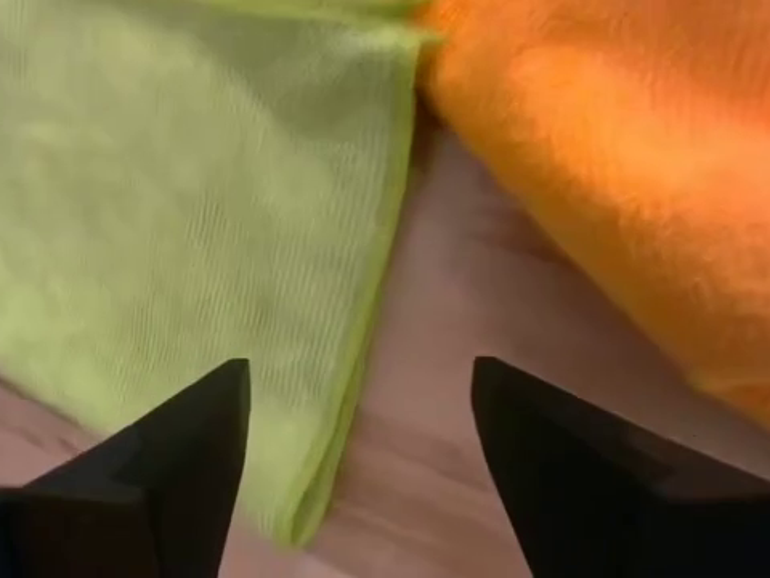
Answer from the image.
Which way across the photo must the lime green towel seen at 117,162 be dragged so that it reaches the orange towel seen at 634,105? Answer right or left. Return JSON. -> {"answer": "right"}
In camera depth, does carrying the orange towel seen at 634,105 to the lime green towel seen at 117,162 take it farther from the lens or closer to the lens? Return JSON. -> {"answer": "farther"}
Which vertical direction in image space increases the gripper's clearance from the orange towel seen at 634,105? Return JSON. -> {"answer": "down"}
